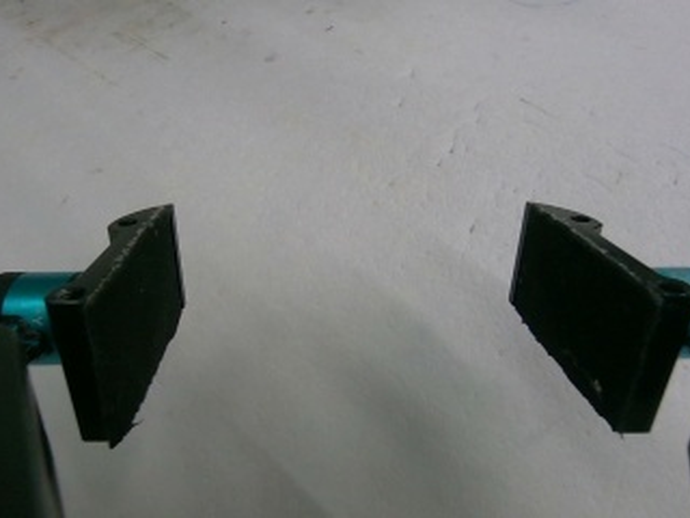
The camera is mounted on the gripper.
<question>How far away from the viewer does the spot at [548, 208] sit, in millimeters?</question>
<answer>100 mm.</answer>
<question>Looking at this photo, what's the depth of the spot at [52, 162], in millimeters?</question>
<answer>Its depth is about 141 mm.</answer>
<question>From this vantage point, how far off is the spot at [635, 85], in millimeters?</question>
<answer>Looks like 198 mm.</answer>
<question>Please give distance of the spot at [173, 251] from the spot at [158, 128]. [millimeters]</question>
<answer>Roughly 73 mm in a straight line.</answer>
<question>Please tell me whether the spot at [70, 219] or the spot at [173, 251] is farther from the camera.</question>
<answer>It would be the spot at [70, 219].</answer>
